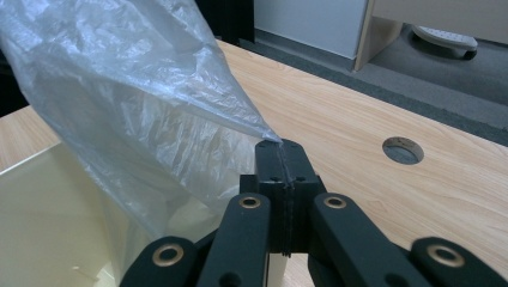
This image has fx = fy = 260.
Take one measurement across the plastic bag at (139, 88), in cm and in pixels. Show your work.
Real size ≈ 10.3 cm
Edge pixels: (61, 138), (215, 42)
Apparent size = √((215 - 61)² + (138 - 42)²) = 181 px
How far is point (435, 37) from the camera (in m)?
1.557
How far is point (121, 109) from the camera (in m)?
0.130
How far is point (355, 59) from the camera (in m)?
1.494
